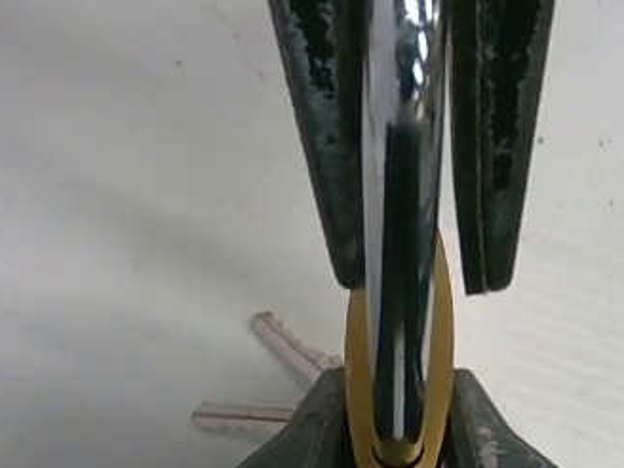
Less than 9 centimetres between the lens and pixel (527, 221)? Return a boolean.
false
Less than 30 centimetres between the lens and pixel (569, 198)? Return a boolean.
true
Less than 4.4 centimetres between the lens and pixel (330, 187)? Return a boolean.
false
